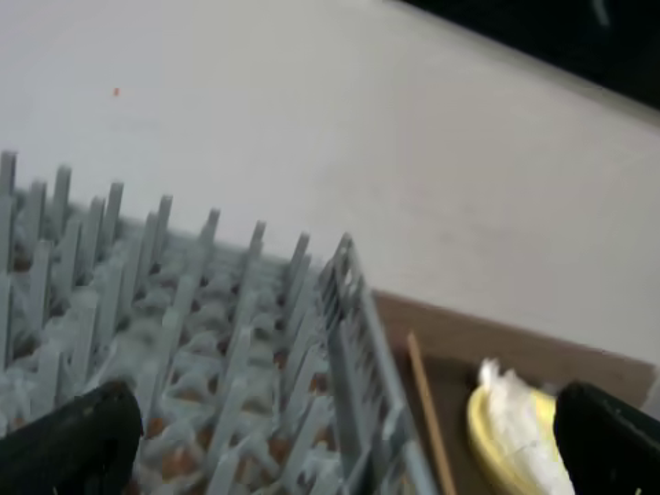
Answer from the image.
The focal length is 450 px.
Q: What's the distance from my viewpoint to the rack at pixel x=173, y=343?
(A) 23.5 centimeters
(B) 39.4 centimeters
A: B
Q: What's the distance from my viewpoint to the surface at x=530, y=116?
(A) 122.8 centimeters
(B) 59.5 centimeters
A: B
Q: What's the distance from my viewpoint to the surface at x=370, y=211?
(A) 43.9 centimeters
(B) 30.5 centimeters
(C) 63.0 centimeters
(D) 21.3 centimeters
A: C
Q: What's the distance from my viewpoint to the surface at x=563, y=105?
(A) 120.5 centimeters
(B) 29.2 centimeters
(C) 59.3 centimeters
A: C
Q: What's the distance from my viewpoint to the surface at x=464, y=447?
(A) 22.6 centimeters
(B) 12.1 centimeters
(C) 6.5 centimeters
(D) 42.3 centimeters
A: D
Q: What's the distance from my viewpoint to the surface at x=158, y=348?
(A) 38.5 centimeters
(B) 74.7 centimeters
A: A
